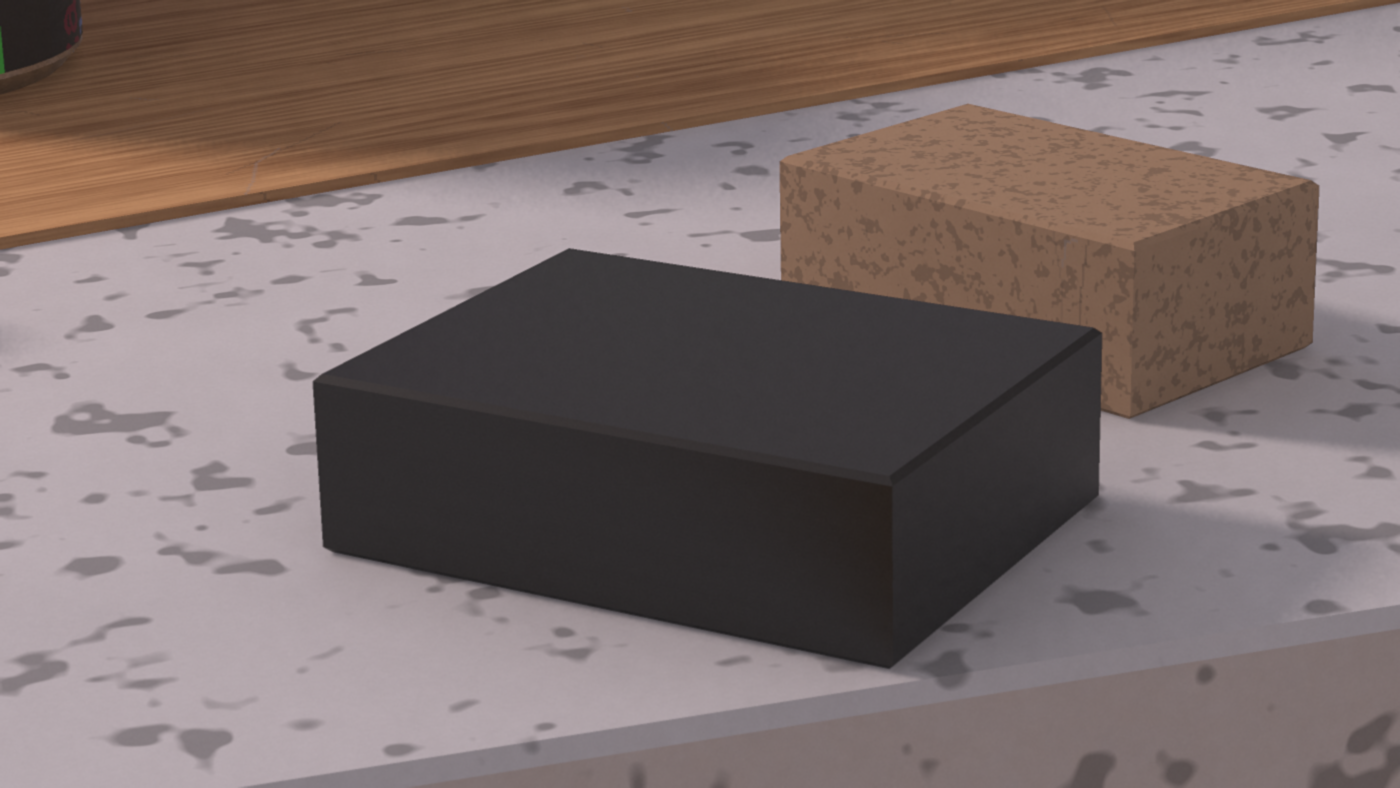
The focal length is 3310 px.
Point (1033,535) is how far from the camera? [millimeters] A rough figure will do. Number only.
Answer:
388
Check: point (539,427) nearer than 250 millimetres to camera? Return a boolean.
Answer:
false
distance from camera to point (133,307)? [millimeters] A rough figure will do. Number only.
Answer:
484
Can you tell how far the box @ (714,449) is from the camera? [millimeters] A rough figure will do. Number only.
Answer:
361
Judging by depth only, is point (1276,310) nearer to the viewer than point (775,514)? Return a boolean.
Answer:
false
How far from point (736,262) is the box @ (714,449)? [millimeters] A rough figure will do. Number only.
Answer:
140
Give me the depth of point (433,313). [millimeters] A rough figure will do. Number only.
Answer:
479
